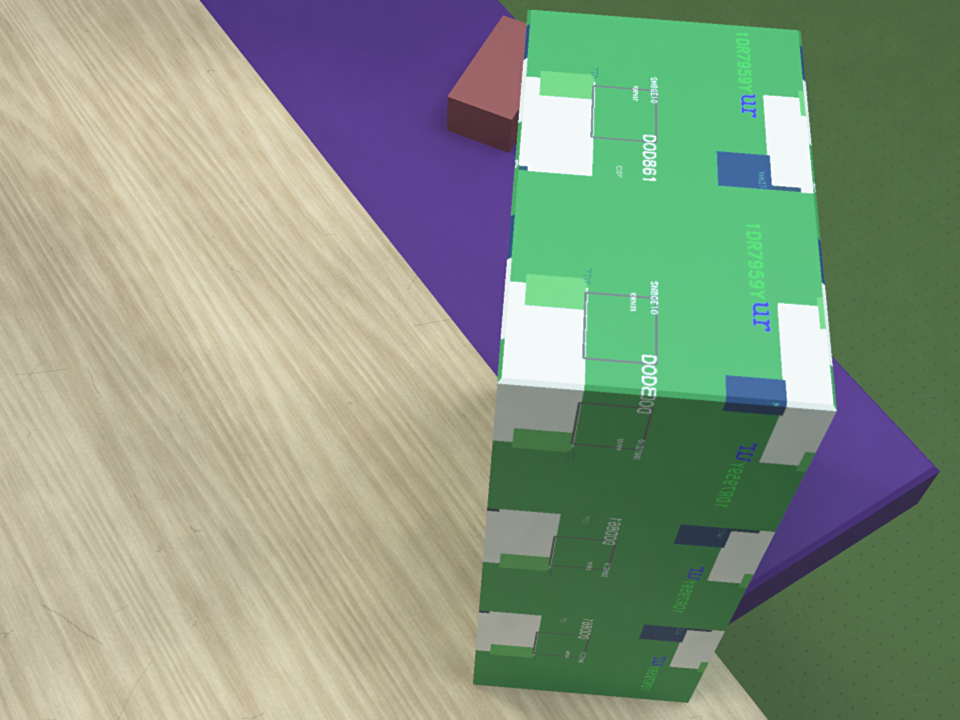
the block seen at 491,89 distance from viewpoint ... 19 inches
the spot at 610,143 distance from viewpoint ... 10 inches
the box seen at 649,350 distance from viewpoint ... 9 inches
